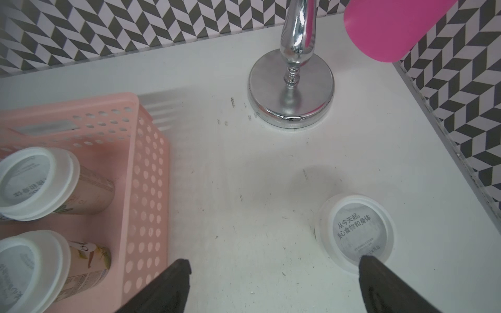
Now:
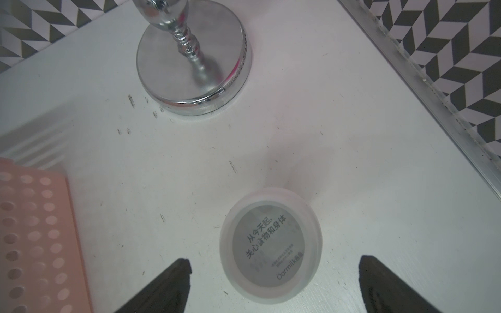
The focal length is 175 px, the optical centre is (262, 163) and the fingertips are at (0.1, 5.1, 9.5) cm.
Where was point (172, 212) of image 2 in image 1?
[250, 195]
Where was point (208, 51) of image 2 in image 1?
[303, 86]
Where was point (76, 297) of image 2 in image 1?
[162, 239]
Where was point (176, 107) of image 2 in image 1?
[270, 117]
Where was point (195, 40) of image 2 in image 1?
[299, 77]
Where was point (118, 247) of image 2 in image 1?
[199, 210]
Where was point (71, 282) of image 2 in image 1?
[161, 225]
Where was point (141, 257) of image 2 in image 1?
[216, 223]
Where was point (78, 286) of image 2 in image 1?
[164, 231]
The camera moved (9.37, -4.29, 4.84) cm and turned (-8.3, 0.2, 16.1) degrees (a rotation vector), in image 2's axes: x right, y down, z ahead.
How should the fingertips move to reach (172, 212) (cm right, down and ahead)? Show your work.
In image 1: (250, 195)
Lens distortion: small
With the camera's turn undone = (250, 195) rotated by (8.3, -0.2, -16.1) degrees = (255, 172)
Shift in x = 255 - 172 = 83 px
Pixels from centre = 255 - 262 = -7 px
Depth = (focal length * move right - pixels from centre * move ahead) / shift = (175 * 9.37 - (-7) * 4.84) / 83 = (1639.75 - (-33.88)) / 83 = 1673.63 / 83 = 20.2 cm
Right of the camera ≈ -10.4 cm
Down from the camera ≈ 5.3 cm
From the fingertips = (right, down, depth) - fingertips = (-10.4, 5.3, 20.2) - (0.1, 5.1, 9.5) = (-10.5, 0.2, 10.7) cm
If I closed now, would that point be between the fingertips? no
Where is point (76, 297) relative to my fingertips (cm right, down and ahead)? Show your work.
In image 1: (162, 239)
Lens distortion: small
With the camera's turn undone = (162, 239) rotated by (8.3, -0.2, -16.1) degrees = (187, 234)
Shift in x = 187 - 76 = 111 px
Pixels from centre = 187 - 262 = -75 px
Depth = (focal length * move right - pixels from centre * move ahead) / shift = (175 * 9.37 - (-75) * 4.84) / 111 = (1639.75 - (-363)) / 111 = 2002.75 / 111 = 18.0 cm
Right of the camera ≈ -19.2 cm
Down from the camera ≈ 12.8 cm
From the fingertips = (right, down, depth) - fingertips = (-19.2, 12.8, 18.0) - (0.1, 5.1, 9.5) = (-19.3, 7.7, 8.5) cm
If I closed now, would that point be between the fingertips? no
